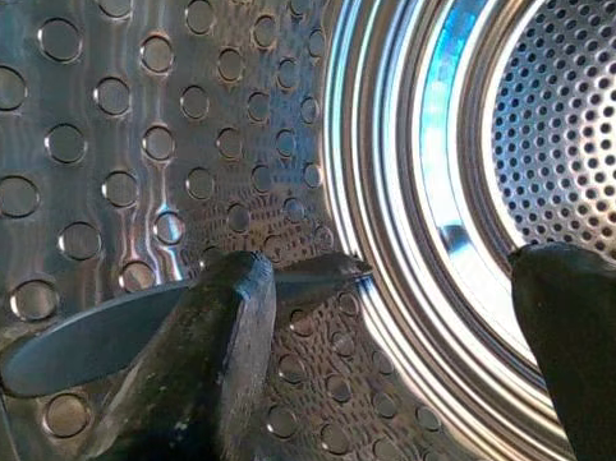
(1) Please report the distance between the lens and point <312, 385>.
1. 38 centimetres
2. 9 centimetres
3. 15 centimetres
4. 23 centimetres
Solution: 1.
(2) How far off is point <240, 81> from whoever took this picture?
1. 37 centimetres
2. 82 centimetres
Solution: 1.
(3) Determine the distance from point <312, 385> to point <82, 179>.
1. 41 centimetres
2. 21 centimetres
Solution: 2.
